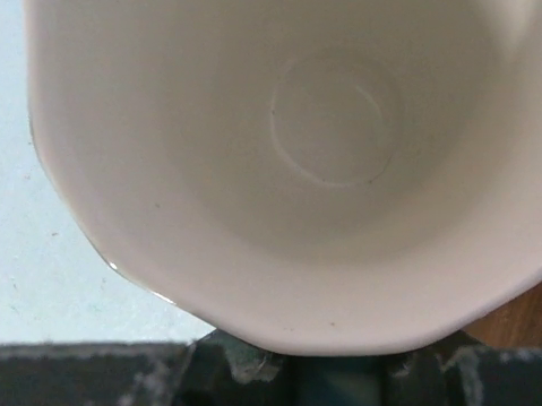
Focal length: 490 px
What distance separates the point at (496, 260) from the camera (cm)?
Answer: 6.8
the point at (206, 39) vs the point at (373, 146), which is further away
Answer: point at (373, 146)
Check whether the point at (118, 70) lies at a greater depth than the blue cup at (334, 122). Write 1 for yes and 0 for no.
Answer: 0
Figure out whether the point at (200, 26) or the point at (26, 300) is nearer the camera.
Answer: point at (200, 26)
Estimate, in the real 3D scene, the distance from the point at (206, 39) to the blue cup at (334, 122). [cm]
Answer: 4.3
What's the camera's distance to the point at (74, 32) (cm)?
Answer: 7.8
